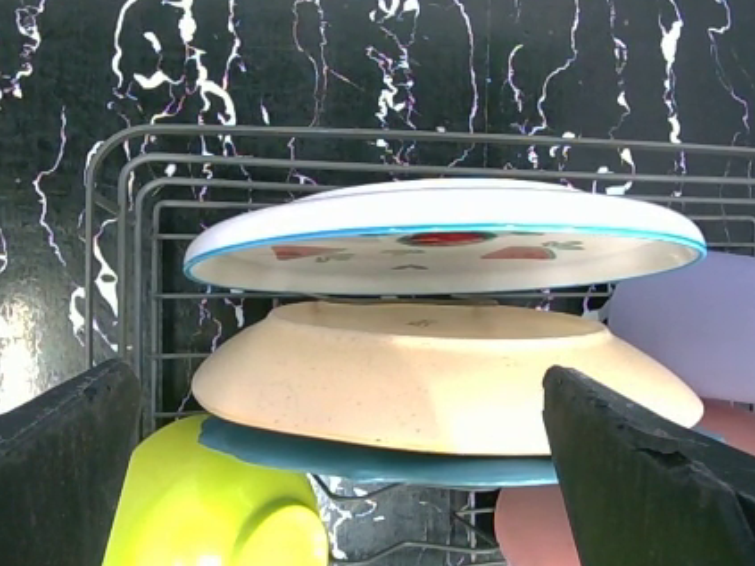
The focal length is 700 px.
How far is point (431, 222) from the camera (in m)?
0.192
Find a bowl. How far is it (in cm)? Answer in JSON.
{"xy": [431, 377], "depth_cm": 20.9}
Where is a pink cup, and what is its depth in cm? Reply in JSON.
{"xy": [534, 532], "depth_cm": 35.1}
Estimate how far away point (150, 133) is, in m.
0.363
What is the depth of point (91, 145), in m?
0.359
